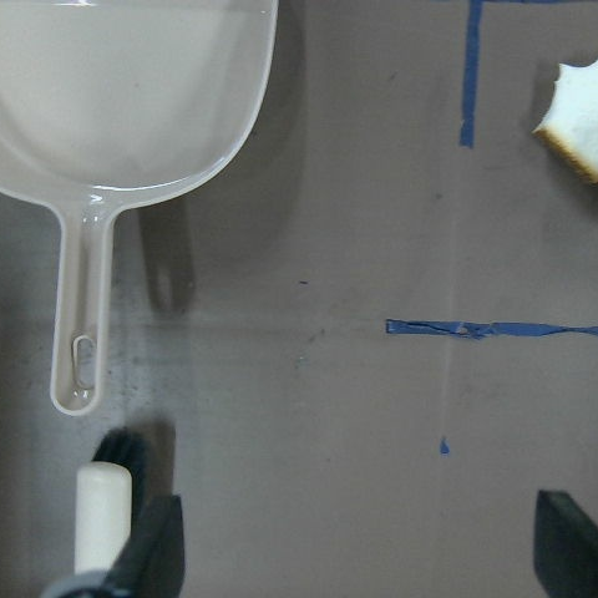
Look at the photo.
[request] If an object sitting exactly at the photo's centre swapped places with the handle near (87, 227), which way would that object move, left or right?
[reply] Left.
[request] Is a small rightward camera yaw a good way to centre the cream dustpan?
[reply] No.
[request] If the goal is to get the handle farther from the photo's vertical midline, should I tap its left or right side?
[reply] Right.
